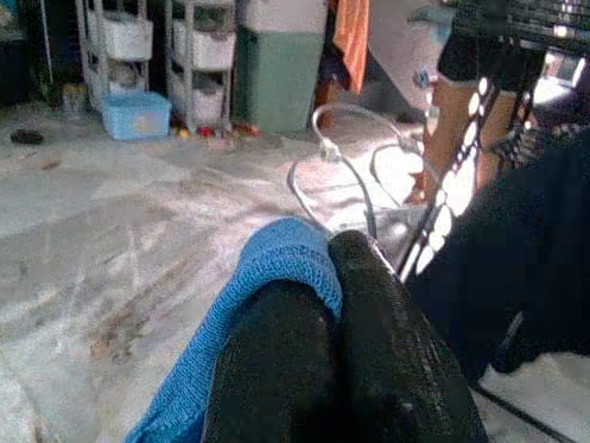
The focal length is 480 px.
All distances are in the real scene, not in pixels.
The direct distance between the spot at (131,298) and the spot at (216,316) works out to 128.2 cm.
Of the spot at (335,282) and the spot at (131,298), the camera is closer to the spot at (335,282).
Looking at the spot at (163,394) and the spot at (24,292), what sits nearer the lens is the spot at (163,394).
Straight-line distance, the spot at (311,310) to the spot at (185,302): 127.6 cm.
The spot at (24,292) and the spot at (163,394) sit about 133.7 cm from each other.
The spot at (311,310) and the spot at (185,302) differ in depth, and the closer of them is the spot at (311,310).
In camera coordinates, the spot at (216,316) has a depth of 7.4 cm.
